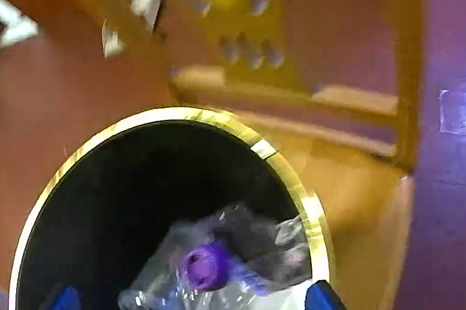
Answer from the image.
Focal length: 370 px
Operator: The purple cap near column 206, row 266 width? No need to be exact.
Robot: 40 millimetres
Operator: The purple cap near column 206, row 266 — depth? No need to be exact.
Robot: 295 millimetres
